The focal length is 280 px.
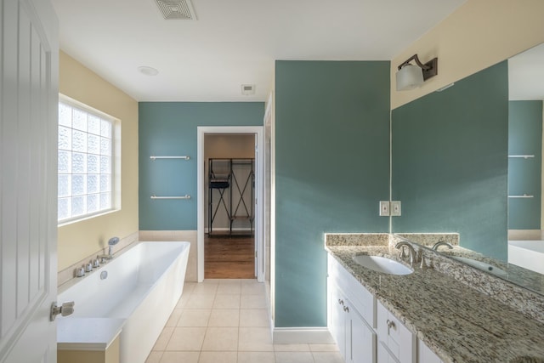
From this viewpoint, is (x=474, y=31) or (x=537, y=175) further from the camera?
(x=474, y=31)

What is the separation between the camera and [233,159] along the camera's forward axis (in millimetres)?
6684

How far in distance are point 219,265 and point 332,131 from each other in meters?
3.04

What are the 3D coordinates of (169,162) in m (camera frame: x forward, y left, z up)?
(3.77, 1.38, 0.25)

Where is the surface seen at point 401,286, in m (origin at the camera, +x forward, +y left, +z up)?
(1.56, -0.72, -0.59)

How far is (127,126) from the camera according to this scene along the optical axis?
346cm

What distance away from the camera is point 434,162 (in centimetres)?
196

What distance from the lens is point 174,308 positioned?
3039 mm

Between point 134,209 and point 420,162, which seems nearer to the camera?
point 420,162

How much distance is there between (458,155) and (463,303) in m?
0.86

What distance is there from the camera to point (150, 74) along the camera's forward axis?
2.74m

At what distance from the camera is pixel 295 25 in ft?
6.17

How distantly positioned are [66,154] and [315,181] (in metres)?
2.25

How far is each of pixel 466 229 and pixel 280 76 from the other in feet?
5.83

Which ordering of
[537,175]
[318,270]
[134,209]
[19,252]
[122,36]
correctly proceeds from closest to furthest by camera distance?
[19,252] → [537,175] → [122,36] → [318,270] → [134,209]

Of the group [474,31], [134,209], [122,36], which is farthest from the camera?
[134,209]

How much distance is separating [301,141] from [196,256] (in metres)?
2.33

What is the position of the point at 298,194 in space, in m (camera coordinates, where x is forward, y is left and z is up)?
(2.42, -0.23, -0.11)

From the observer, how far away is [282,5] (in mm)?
1663

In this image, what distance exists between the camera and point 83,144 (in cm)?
279

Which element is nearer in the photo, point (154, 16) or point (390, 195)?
point (154, 16)

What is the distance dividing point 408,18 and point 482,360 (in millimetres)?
1900

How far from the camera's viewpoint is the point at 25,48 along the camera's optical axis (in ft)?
2.76
